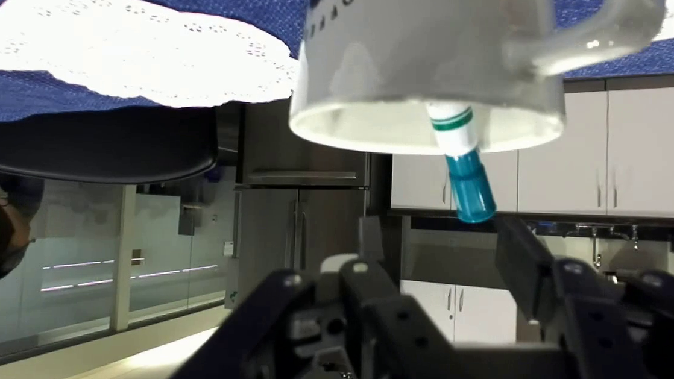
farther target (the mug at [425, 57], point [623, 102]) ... Point [623, 102]
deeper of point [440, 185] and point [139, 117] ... Point [440, 185]
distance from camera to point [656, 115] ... 2.52 m
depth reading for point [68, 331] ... 4.56 m
